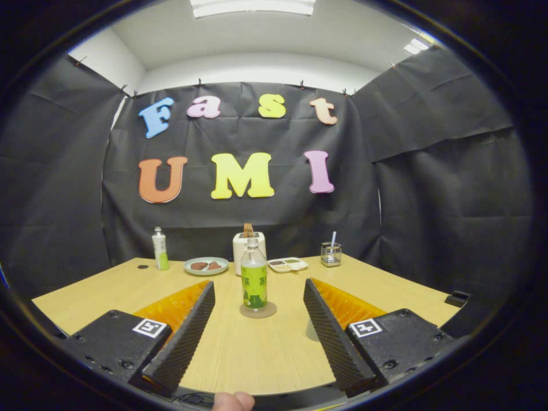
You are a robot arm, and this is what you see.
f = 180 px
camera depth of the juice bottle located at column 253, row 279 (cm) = 39.3
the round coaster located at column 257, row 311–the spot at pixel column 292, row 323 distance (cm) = 9.9
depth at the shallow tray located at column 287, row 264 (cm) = 74.0
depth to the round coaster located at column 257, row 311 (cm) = 37.8
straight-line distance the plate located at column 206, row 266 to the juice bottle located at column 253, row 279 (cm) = 43.5
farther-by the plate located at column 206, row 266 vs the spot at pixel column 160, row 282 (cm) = 22.0
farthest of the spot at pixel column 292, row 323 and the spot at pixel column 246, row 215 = spot at pixel column 246, row 215
